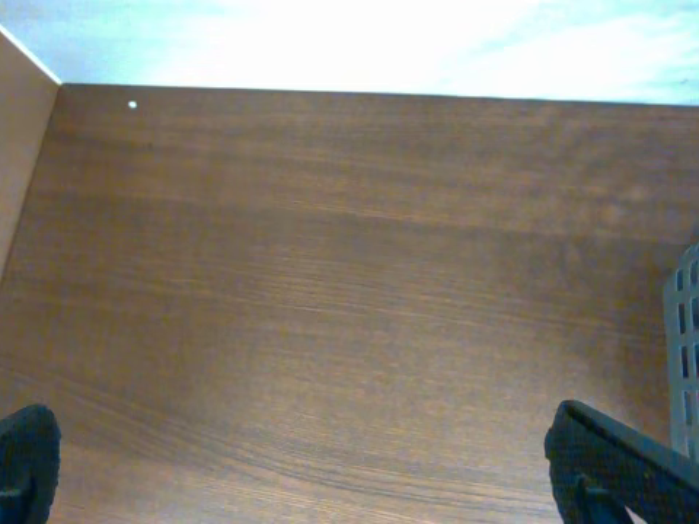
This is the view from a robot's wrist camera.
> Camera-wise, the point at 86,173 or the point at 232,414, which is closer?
The point at 232,414
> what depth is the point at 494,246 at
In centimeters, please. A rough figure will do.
Approx. 49 centimeters
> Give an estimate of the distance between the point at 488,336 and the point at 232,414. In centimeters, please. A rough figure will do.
Approx. 26 centimeters
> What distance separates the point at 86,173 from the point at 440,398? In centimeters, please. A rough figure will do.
Approx. 48 centimeters
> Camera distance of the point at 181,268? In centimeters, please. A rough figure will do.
Approx. 51 centimeters
